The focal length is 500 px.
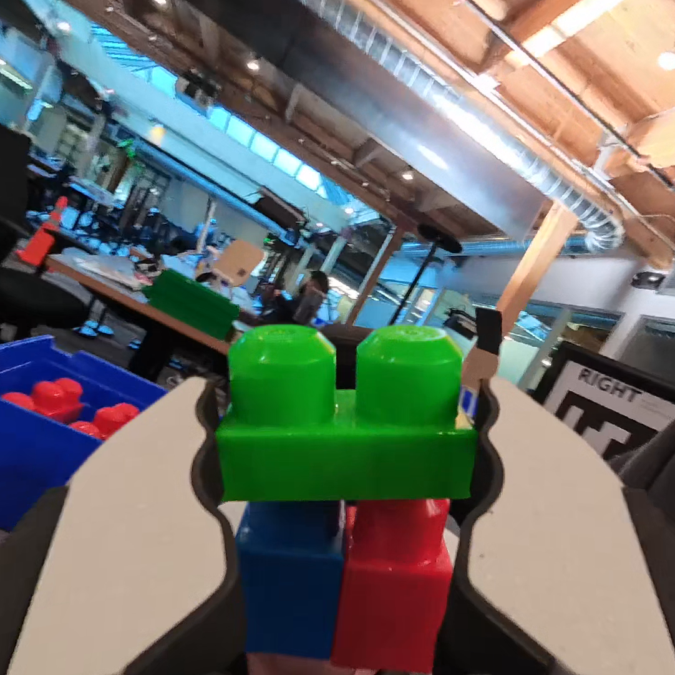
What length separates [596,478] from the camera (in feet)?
0.282

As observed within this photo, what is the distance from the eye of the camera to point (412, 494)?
0.396 ft

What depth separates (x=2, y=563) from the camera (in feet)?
0.234

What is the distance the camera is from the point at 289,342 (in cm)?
12.1

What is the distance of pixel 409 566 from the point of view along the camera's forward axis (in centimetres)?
13.2

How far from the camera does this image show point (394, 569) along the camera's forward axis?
131mm

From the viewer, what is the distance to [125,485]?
87 millimetres

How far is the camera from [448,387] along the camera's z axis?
0.397ft
